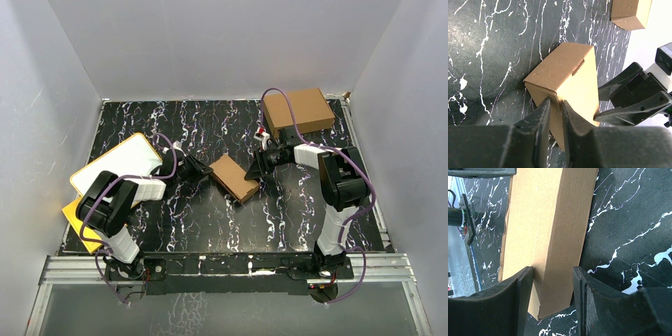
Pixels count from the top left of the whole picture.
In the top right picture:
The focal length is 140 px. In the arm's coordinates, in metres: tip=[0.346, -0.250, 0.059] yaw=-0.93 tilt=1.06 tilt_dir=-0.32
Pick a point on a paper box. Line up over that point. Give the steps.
Paper box: at (567, 70)
Where the gripper would land: (539, 96)
Error right in the image: about 0.021 m
Error up in the image: about 0.032 m
Image right, in the arm's axes = (cos(yaw), sin(yaw)) = (cos(-0.93), sin(-0.93)) = (0.598, -0.802)
Image up, in the arm's axes = (-sin(yaw), cos(yaw)) = (0.802, 0.598)
Move = error right * image right + error up * image up = 0.021 * (0.598, -0.802) + 0.032 * (0.802, 0.598) = (0.038, 0.002) m
New position = tip + move = (0.346, -0.250) + (0.038, 0.002) = (0.384, -0.248) m
Distance to move = sqrt(0.038^2 + 0.002^2) = 0.038 m
Lined up already (within 0.02 m)? 0.038 >= 0.02, so no
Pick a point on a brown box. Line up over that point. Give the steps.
Brown box: at (629, 14)
Where the gripper would land: (539, 96)
Error right in the image: about 0.297 m
Error up in the image: about 0.119 m
Image right, in the arm's axes = (cos(yaw), sin(yaw)) = (cos(-0.93), sin(-0.93)) = (0.598, -0.802)
Image up, in the arm's axes = (-sin(yaw), cos(yaw)) = (0.802, 0.598)
Move = error right * image right + error up * image up = 0.297 * (0.598, -0.802) + 0.119 * (0.802, 0.598) = (0.273, -0.167) m
New position = tip + move = (0.346, -0.250) + (0.273, -0.167) = (0.619, -0.417) m
Distance to move = sqrt(0.273^2 + (-0.167)^2) = 0.320 m
Lined up already (within 0.02 m)? 0.320 >= 0.02, so no
